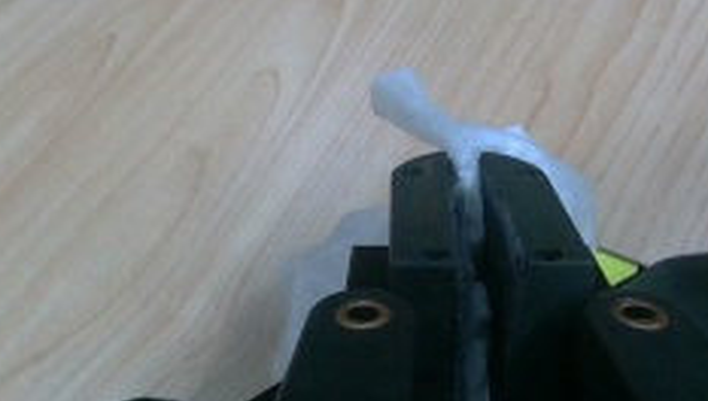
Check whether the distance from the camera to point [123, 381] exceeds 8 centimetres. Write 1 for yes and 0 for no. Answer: 1
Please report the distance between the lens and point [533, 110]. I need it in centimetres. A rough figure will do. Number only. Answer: 24
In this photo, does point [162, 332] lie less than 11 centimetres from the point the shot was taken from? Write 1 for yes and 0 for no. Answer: 0
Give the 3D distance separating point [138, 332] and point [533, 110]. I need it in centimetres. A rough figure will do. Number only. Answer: 15
